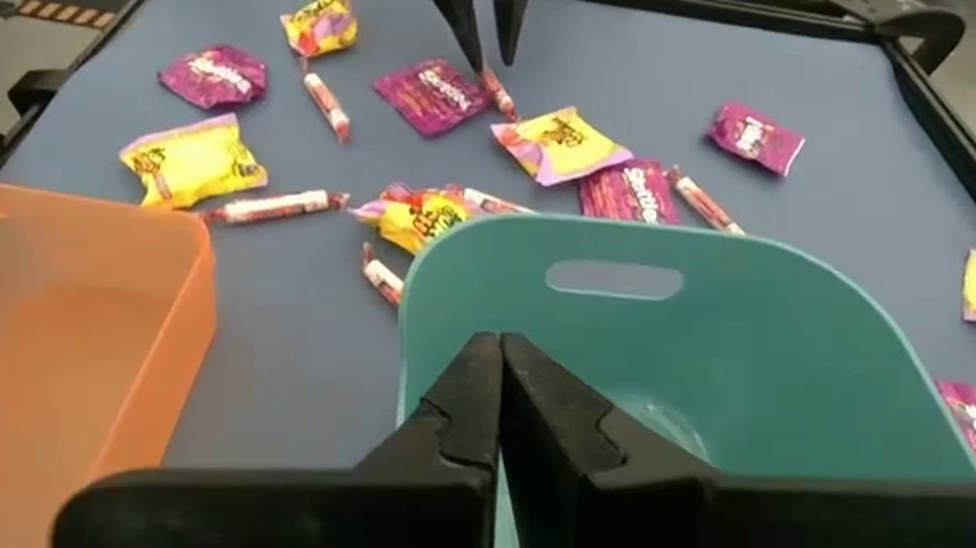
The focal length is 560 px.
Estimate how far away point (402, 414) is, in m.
0.21
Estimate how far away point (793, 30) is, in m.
0.59
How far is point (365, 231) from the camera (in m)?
0.36
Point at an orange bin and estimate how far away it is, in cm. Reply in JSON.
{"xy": [59, 316], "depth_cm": 29.5}
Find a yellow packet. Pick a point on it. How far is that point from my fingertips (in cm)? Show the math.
Where the fingertips would meet: at (507, 351), depth ≈ 10.9 cm
Yellow packet: at (193, 162), depth ≈ 35.2 cm
Forward = object depth - fingertip depth = 35.2 - 10.9 = 24.3 cm
Right of the fingertips ≈ -17.6 cm
Down from the fingertips ≈ -7.8 cm
Total distance = √(forward² + right² + down²) = √(24.3² + (-17.6)² + (-7.8)²) = 31.0 cm
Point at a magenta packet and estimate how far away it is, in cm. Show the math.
Position in the image: (215, 76)
Edge pixels: (164, 83), (265, 69)
Size in pixels = √((265 - 164)² + (83 - 69)²) = 102 px
Real size ≈ 7.5 cm
Distance from the camera = focal length × real size / size in pixels = 560 × 7.5 / 102 = 41.2 cm
